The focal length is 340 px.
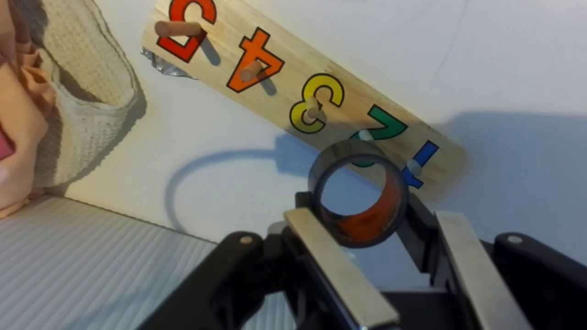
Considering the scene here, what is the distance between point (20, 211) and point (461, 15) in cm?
31.5

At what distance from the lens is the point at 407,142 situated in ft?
0.739

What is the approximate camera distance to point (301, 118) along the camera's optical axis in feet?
0.721

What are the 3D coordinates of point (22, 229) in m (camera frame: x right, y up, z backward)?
(-0.177, -0.041, -0.219)

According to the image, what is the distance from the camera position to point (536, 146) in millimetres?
233

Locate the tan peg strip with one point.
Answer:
(293, 75)

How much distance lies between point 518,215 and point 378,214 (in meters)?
0.155

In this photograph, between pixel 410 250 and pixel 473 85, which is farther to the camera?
pixel 473 85

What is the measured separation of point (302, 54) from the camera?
0.204 metres

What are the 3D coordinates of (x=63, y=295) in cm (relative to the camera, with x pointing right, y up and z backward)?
(-12.8, -7.1, -18.7)

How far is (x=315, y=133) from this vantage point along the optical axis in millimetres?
223

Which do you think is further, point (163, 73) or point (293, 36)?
point (163, 73)

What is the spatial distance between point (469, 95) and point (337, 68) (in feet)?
0.294

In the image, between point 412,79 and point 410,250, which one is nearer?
point 410,250

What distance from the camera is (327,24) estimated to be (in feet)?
0.673

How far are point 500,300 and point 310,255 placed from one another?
0.160 feet

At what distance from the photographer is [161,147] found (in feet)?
0.800

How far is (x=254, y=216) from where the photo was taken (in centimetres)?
26.6
